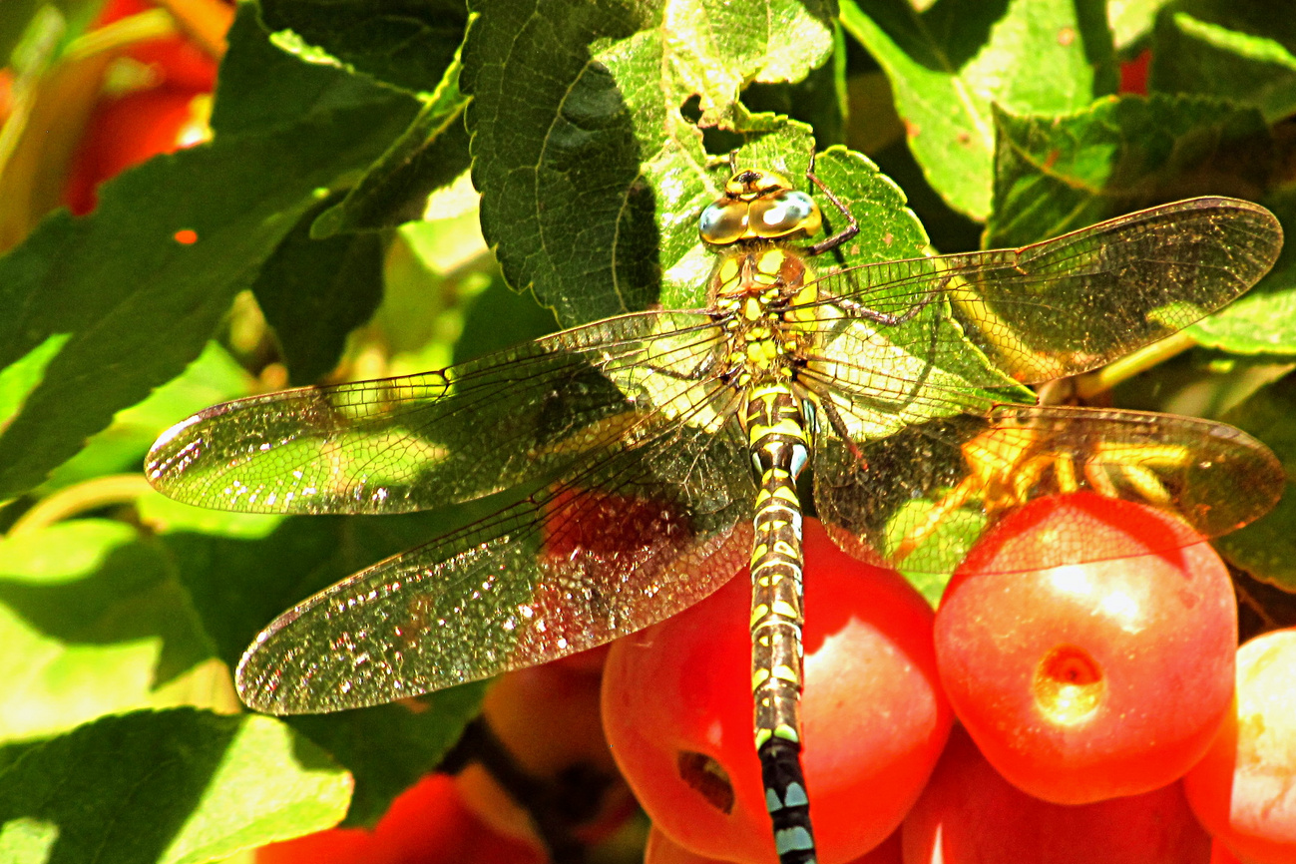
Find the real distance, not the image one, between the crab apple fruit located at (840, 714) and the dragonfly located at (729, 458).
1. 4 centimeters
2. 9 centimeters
1. 4 centimeters
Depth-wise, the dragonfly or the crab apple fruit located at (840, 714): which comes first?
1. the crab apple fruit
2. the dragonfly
1. the crab apple fruit
